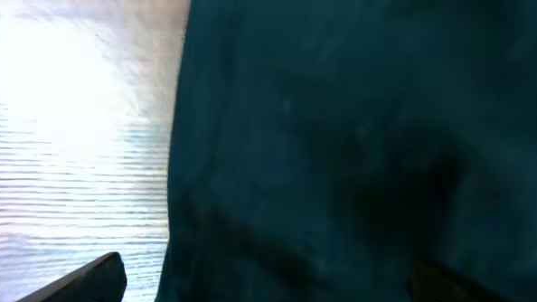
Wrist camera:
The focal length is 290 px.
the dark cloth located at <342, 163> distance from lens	0.150 metres
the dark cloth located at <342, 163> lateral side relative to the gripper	right
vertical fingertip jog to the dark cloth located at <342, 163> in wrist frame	up by 0.006 metres
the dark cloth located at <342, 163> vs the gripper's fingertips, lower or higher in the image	higher
